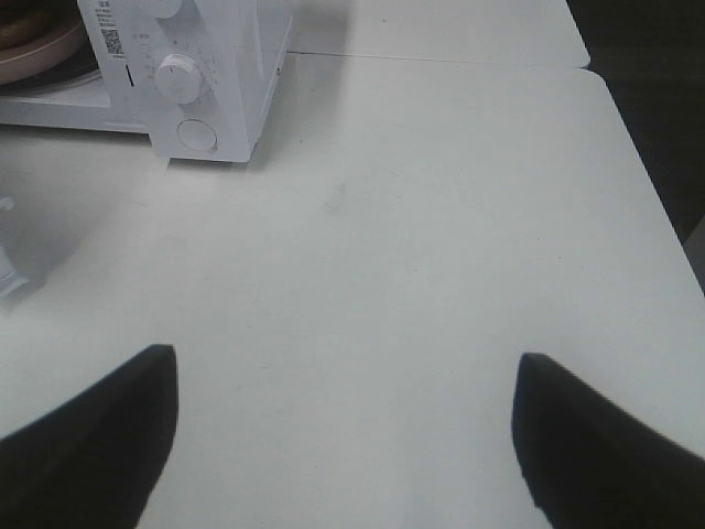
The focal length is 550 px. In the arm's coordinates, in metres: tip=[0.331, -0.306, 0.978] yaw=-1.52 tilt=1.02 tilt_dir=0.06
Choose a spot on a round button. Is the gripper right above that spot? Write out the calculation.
Round button: at (196, 135)
Spot straight below the gripper: below the picture
Gap right in the picture ~ -0.137 m
Gap up in the picture ~ 0.342 m
Picture right, in the arm's axes = (cos(yaw), sin(yaw)) = (cos(-1.52), sin(-1.52)) = (0.051, -0.999)
Picture up, in the arm's axes = (-sin(yaw), cos(yaw)) = (0.999, 0.051)
Move = gap right * picture right + gap up * picture up = -0.137 * (0.051, -0.999) + 0.342 * (0.999, 0.051) = (0.335, 0.154) m
New position = tip + move = (0.331, -0.306) + (0.335, 0.154) = (0.666, -0.152) m
Distance to move = sqrt(0.335**2 + 0.154**2) = 0.369 m
Lined up (within 0.02 m)? 0.369 >= 0.02, so no
